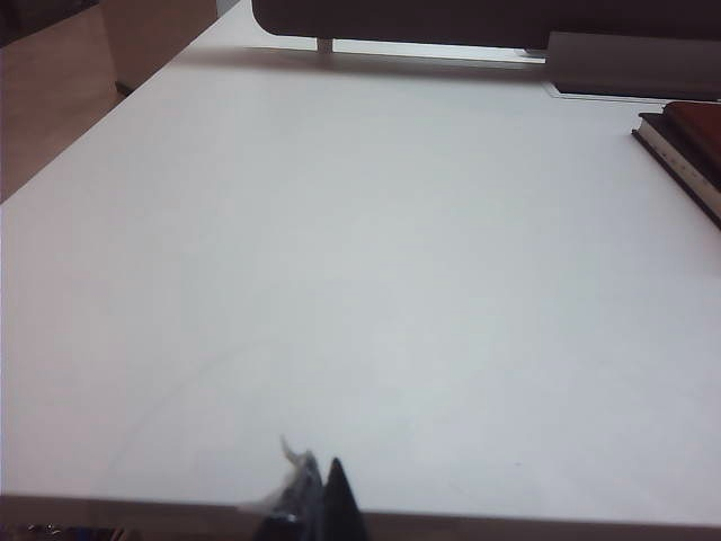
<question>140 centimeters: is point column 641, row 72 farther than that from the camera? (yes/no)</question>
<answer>No.</answer>
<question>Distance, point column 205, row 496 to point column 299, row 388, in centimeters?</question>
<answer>6.7 centimeters.</answer>
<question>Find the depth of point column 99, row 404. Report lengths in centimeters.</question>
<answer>25.1 centimeters.</answer>
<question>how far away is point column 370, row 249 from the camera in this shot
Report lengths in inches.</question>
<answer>14.4 inches.</answer>
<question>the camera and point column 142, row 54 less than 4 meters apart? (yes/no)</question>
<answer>Yes.</answer>
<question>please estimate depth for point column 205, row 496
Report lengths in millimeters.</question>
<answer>216 millimeters.</answer>
